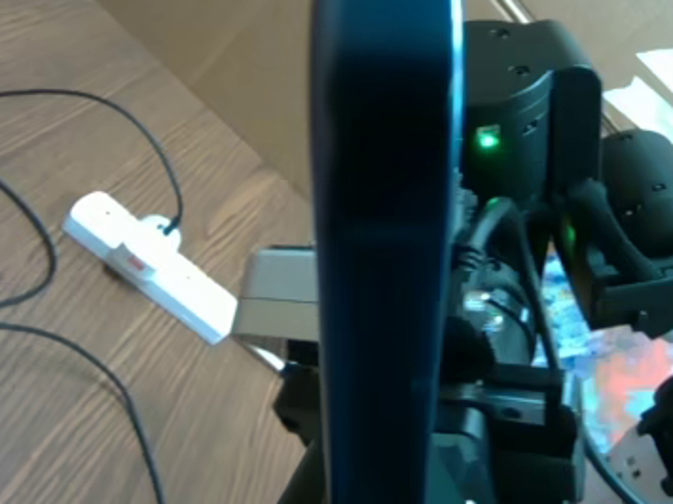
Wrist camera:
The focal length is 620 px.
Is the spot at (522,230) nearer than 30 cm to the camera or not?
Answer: Yep.
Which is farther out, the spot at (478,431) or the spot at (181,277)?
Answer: The spot at (181,277).
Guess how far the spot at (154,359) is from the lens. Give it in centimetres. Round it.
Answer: ~63 cm.
